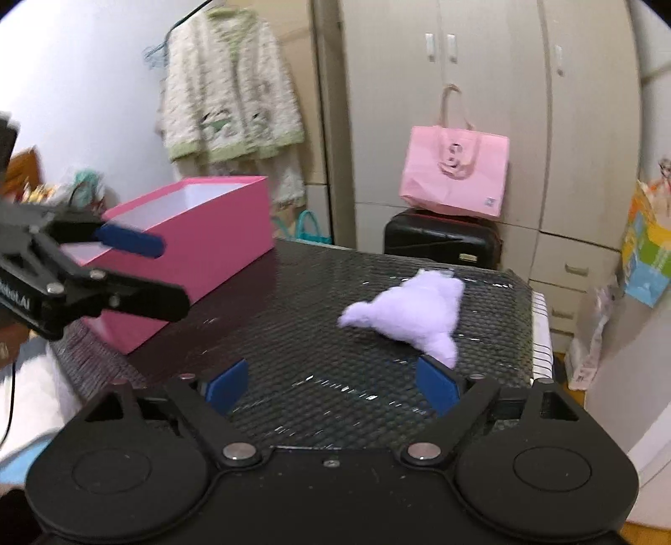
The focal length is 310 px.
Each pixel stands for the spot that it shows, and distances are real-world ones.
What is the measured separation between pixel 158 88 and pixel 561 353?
225.4 cm

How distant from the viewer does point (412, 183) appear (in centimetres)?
89.1

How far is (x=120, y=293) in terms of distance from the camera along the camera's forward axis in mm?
114

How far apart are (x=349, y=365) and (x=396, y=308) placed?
62 mm

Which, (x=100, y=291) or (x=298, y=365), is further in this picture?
(x=298, y=365)

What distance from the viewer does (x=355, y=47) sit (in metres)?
0.85

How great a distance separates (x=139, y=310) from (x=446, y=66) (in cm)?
105.4

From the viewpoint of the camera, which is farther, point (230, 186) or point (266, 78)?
point (266, 78)

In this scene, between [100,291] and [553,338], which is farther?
[553,338]

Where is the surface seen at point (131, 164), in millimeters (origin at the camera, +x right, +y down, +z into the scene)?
(-1004, -640, 1245)

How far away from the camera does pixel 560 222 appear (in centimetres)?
80.7

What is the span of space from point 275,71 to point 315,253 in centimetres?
99.1

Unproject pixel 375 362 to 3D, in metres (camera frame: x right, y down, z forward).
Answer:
(0.038, 0.059, 0.259)

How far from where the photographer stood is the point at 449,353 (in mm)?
231

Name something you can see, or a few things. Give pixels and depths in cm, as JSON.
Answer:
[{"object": "dark woven table", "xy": [293, 318], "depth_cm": 32.1}, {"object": "black suitcase", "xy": [440, 239], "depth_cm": 84.8}, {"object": "pink bag", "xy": [454, 176], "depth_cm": 82.1}, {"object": "pale wardrobe", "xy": [482, 105], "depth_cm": 76.3}]

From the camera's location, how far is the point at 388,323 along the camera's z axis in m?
0.26

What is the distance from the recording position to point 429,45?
2.404ft

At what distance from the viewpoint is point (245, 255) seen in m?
0.42
